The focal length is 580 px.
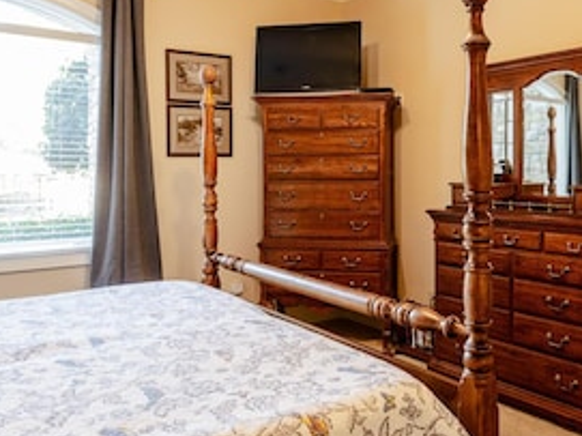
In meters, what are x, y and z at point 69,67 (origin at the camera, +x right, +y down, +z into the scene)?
(-1.41, -0.99, 3.96)

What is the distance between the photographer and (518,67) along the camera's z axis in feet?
11.1

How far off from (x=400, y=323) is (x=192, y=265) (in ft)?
9.35

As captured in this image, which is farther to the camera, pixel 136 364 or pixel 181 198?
pixel 181 198

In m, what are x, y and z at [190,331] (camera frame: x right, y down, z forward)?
(-0.32, 0.38, 2.06)

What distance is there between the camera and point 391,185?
14.4 feet

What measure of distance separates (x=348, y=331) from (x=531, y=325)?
6.10 feet

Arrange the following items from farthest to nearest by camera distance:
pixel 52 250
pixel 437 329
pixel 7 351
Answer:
pixel 52 250 → pixel 7 351 → pixel 437 329

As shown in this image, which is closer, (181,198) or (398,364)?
(398,364)

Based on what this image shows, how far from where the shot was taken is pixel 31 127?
3870mm

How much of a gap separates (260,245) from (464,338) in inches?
113

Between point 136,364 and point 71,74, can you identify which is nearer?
point 136,364

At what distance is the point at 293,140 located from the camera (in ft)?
13.9

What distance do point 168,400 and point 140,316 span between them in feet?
2.84

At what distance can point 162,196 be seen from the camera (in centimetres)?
418

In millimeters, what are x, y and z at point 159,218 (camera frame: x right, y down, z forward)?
(-872, -12, 4182)

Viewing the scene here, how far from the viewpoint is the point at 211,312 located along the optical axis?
7.50 feet

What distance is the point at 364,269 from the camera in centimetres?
412

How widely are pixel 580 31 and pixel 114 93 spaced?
113 inches

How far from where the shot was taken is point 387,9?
4444 millimetres

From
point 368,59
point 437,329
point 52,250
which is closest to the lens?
point 437,329

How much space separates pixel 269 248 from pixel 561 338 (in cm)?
216

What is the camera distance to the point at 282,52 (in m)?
4.35
